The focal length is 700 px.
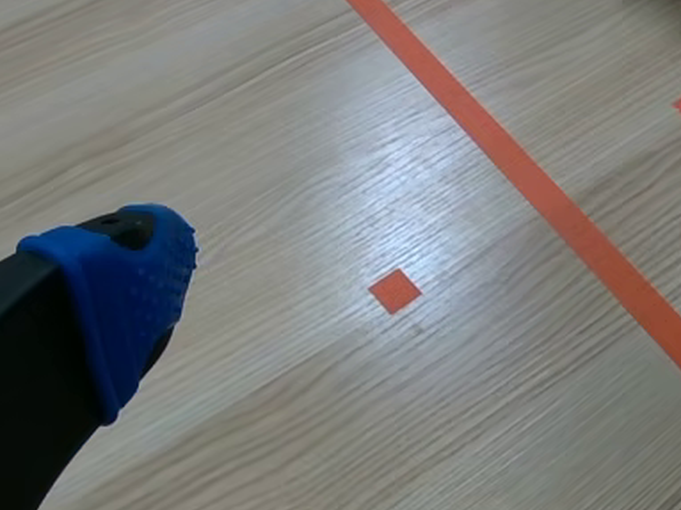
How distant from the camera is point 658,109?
0.400 meters

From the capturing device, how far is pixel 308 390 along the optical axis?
0.349m

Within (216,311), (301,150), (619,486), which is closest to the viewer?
(619,486)

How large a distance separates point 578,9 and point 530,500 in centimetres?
30.8

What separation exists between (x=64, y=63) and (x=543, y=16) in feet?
1.029

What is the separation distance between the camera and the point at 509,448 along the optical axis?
1.071 ft

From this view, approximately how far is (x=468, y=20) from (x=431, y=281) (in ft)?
0.619

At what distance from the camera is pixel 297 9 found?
1.519 feet

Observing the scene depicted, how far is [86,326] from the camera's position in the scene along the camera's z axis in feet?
0.304

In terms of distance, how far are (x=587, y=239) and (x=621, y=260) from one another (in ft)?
0.068

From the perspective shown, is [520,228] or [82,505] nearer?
[82,505]

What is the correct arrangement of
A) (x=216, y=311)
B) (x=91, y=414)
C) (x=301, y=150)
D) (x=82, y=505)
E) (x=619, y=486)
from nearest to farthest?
(x=91, y=414) → (x=619, y=486) → (x=82, y=505) → (x=216, y=311) → (x=301, y=150)

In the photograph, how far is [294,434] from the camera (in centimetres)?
34.1

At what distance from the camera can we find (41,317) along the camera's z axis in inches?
3.39

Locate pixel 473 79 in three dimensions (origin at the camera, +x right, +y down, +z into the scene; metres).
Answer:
(0.083, -0.110, 0.424)

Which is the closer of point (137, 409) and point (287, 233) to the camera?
point (137, 409)

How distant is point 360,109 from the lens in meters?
0.421

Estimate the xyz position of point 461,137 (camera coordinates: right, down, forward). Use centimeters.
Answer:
(7.1, -6.9, 40.5)

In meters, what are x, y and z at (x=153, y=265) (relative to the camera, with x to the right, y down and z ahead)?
(-0.026, 0.001, 0.102)

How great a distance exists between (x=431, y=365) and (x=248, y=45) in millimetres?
242

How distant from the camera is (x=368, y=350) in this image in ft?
1.163

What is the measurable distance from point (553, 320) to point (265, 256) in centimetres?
15.5

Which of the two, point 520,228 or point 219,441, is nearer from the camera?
point 219,441
